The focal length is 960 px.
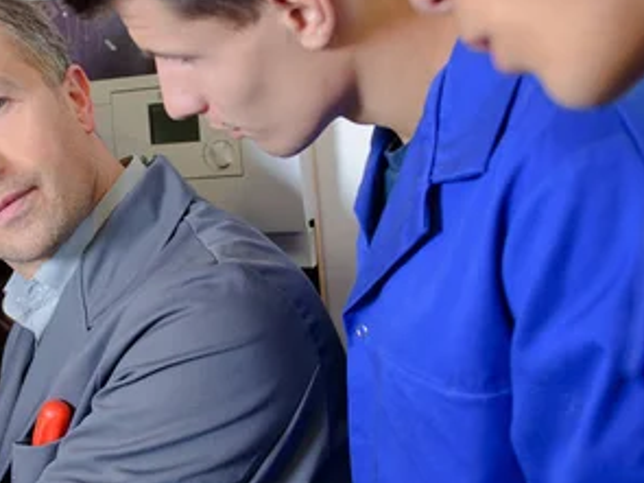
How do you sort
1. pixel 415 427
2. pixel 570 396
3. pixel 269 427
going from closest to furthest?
pixel 570 396 < pixel 415 427 < pixel 269 427

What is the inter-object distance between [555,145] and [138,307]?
445mm

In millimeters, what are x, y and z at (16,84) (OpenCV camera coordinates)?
(-342, -177, 1048)

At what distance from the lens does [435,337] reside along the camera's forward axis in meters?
0.67

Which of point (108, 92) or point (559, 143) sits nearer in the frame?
point (559, 143)

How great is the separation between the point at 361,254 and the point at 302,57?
0.61ft

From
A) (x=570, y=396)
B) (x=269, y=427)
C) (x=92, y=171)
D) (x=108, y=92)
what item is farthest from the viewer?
(x=108, y=92)

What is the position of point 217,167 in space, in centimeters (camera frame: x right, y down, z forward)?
(-15, -10, 133)

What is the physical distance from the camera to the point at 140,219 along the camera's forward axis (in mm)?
1017

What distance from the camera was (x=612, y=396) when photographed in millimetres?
566

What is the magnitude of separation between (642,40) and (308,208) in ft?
3.03

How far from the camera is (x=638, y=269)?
567 mm

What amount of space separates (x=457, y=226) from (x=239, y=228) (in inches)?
14.8

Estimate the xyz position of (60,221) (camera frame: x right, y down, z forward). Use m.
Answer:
(-0.29, -0.02, 1.03)

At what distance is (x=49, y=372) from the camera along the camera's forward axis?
1.01 meters

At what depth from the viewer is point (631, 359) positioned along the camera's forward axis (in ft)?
1.68

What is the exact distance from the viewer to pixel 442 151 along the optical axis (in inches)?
27.5

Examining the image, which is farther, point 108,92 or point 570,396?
point 108,92

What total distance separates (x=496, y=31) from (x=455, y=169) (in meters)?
0.26

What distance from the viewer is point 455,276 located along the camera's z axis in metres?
0.66

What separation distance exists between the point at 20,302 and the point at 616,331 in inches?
30.3

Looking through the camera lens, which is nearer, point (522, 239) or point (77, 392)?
point (522, 239)

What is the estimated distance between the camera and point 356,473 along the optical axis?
81 cm
